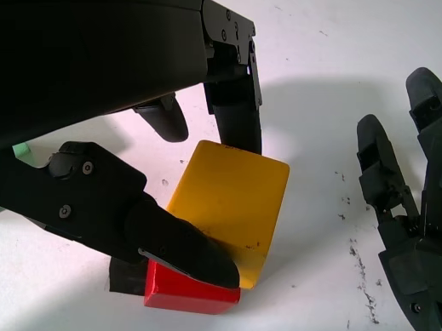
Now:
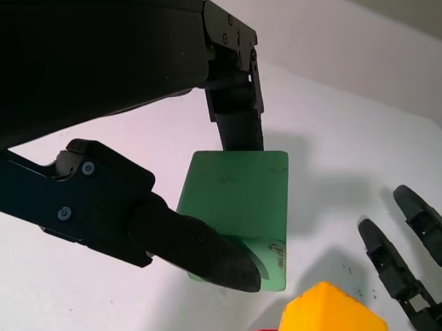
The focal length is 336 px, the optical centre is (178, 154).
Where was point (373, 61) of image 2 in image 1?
out of view
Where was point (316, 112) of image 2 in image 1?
[358, 15]
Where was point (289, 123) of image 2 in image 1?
[316, 24]
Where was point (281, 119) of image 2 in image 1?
[306, 19]
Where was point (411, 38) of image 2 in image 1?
out of view
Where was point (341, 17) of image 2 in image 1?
out of view
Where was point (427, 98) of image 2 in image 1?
out of view
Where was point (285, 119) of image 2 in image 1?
[312, 19]
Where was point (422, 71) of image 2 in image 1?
out of view
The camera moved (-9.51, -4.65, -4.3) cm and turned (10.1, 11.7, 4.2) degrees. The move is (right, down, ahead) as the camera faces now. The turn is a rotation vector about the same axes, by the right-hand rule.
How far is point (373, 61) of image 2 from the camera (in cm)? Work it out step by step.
In image 1: out of view, so can't triangulate
Depth ≈ 58.7 cm
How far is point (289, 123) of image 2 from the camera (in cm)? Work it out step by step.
In image 1: (316, 24)
Lens distortion: small
Corrected for the turn = (316, 24) rotated by (-10.1, -11.7, -4.2) degrees = (230, 87)
Parallax in x = 230 − 289 = -59 px
Pixels from centre = 230 − 178 = 52 px
Depth = (focal length × move right − pixels from centre × move ahead) ÷ parallax = (336 × (-9.51) − 52 × (-4.3)) ÷ (-59) = (-3195.36 − (-223.6)) ÷ (-59) = -2971.76 ÷ (-59) = 50.4 cm
